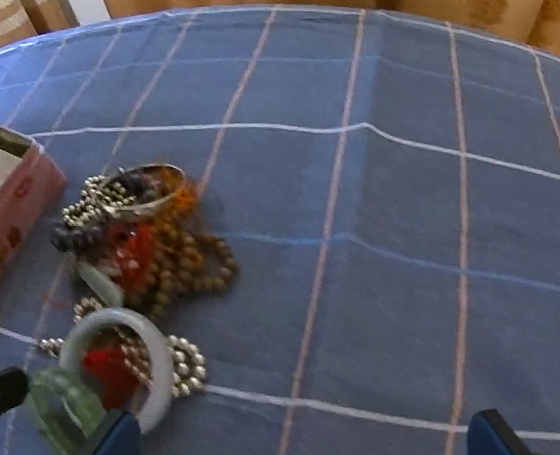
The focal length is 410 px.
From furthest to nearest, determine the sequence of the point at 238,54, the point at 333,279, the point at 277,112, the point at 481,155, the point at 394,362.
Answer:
the point at 238,54, the point at 277,112, the point at 481,155, the point at 333,279, the point at 394,362

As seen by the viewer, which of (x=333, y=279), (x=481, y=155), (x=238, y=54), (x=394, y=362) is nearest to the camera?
(x=394, y=362)

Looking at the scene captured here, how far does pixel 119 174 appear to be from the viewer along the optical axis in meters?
0.27

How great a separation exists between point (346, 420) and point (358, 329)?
0.05 m

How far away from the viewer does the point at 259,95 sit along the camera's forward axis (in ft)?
1.03

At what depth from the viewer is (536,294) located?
0.20m

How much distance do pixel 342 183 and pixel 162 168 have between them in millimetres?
125

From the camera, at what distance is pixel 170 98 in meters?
0.33

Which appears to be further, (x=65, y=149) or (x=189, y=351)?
(x=65, y=149)

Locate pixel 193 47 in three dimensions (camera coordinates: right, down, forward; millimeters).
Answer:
(-86, -182, 369)

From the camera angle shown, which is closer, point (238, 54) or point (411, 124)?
point (411, 124)

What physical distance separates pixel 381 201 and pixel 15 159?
0.32 meters

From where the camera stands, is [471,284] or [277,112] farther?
[277,112]

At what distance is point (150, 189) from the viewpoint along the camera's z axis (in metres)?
0.25

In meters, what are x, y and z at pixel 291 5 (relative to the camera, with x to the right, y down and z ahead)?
(0.009, -0.242, 0.391)

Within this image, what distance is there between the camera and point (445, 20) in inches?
24.96

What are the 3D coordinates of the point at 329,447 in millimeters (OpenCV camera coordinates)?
(24, 105, 173)

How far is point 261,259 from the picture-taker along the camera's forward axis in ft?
0.77

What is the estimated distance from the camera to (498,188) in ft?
0.81

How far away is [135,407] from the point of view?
0.20 meters

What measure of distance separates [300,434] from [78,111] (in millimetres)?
340

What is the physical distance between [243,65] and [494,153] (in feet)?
0.72

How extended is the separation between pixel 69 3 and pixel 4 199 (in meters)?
0.87
